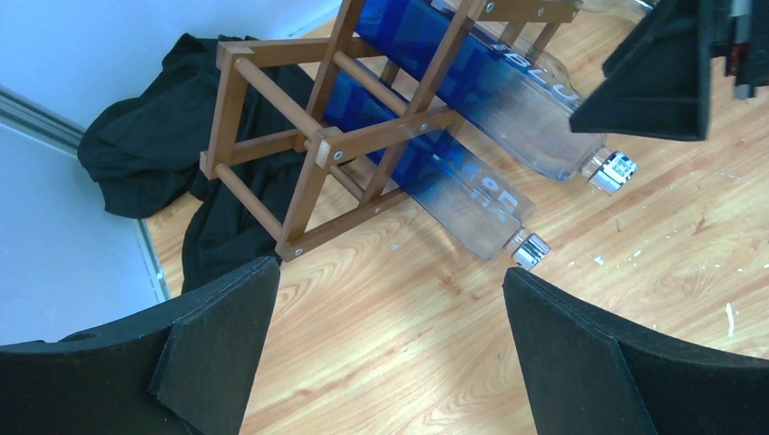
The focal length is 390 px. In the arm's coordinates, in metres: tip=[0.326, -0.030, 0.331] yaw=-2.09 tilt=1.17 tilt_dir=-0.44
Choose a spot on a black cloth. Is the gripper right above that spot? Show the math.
Black cloth: pixel (145, 140)
Going straight down, the gripper lands at: (441, 316)
Offset right in the picture: about -0.343 m
Offset up in the picture: about 0.198 m
Picture right, in the arm's axes = (cos(yaw), sin(yaw)) = (cos(-2.09), sin(-2.09)) = (-0.496, -0.868)
Picture up, in the arm's axes = (-sin(yaw), cos(yaw)) = (0.868, -0.496)
Move = offset right * picture right + offset up * picture up = -0.343 * (-0.496, -0.868) + 0.198 * (0.868, -0.496) = (0.342, 0.200) m
New position = tip + move = (0.326, -0.030) + (0.342, 0.200) = (0.668, 0.170) m
Distance to move = sqrt(0.342^2 + 0.200^2) = 0.396 m
Lined up (within 0.02 m)? 0.396 >= 0.02, so no
